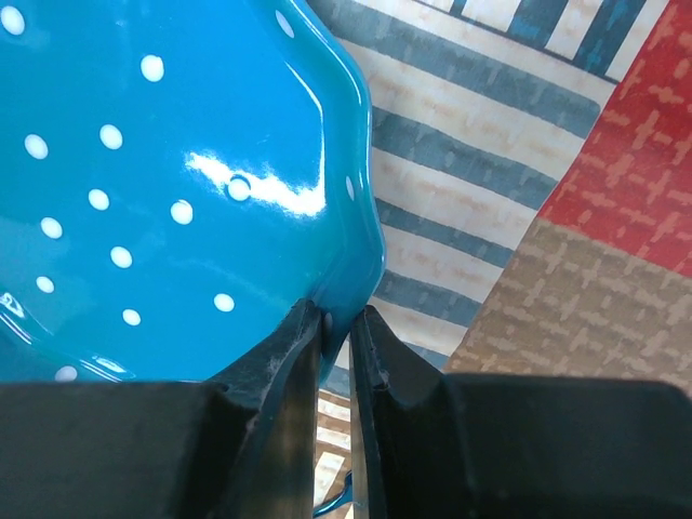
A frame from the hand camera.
How far away does the surface at (x=536, y=244) sit from the point where this was shot?
0.150 metres.
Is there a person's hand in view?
No, there isn't.
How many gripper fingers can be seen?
There are two gripper fingers.
What's the range from the camera to the surface at (x=393, y=146)?
0.141 metres.
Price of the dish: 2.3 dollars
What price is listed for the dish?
2.3 dollars
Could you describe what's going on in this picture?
A dark two-fingered gripper is holding the wavy edge of a shiny blue dish with white polka dots. Beneath it is a patterned surface with grey and off-white stripes, plus red and brown patches. A small piece of something blue also shows near the bottom, between the gripper's fingers.
What's the camera depth reading for the surface at (x=420, y=269)?
0.159 metres.
At what distance from the camera does the plate at pixel (x=141, y=162) appear?
0.143 metres.
